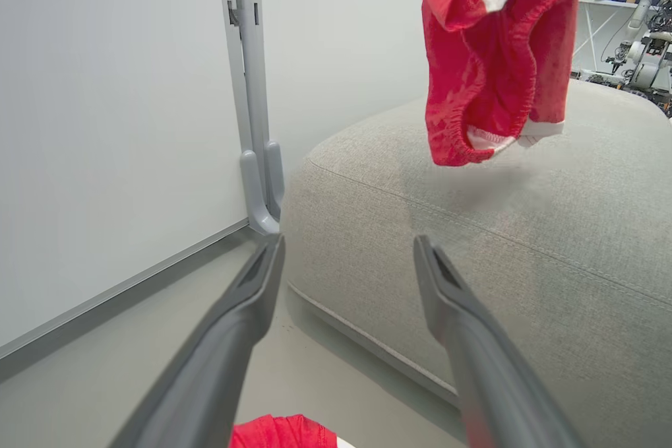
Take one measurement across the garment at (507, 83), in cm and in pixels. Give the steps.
Real size ≈ 12.5 cm
Endpoints: (429, 83), (567, 83)
Size in the image = 567 − 429 = 138 px
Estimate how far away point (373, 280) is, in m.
0.417
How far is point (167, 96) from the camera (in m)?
0.517
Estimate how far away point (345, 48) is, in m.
0.795
